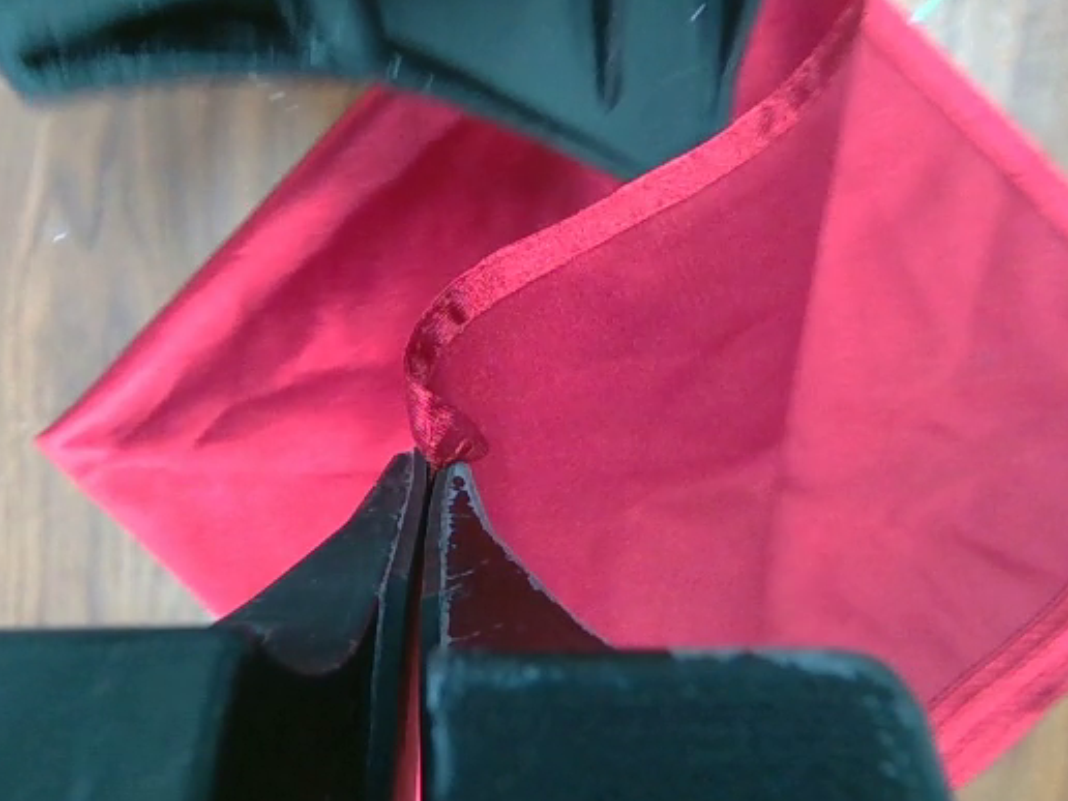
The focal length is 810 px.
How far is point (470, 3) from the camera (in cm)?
11.4
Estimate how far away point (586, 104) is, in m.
0.131
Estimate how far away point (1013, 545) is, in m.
0.207
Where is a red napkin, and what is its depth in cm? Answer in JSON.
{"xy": [686, 365], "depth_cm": 17.8}
